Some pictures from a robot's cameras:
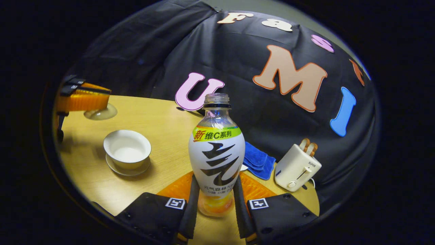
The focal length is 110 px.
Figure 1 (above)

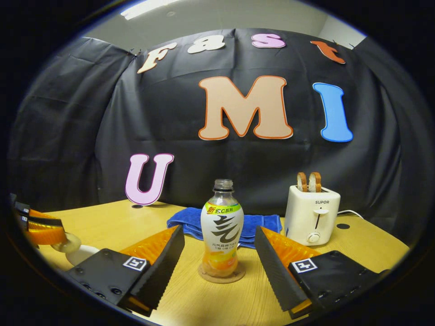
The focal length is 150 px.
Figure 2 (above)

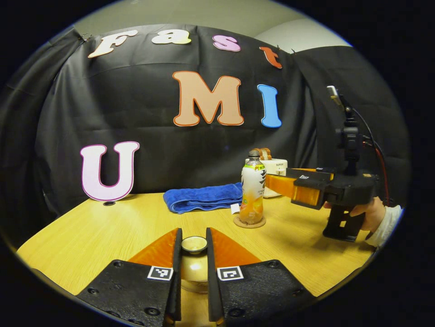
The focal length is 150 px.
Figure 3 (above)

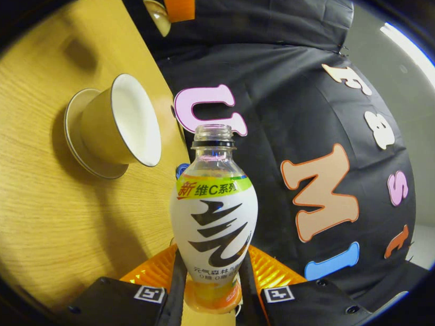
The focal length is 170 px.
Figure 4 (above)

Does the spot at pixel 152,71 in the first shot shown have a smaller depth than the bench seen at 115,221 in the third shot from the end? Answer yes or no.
no
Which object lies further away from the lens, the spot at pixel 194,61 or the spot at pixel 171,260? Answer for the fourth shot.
the spot at pixel 194,61
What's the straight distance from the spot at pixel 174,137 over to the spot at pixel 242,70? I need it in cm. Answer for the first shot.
~52.3 cm
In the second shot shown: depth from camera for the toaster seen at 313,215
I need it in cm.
~25.2 cm
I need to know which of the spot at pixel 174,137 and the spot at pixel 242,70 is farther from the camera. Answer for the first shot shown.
the spot at pixel 242,70
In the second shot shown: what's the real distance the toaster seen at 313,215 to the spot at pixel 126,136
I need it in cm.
~87.7 cm
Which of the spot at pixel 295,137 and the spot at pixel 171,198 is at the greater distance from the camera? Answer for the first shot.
the spot at pixel 295,137
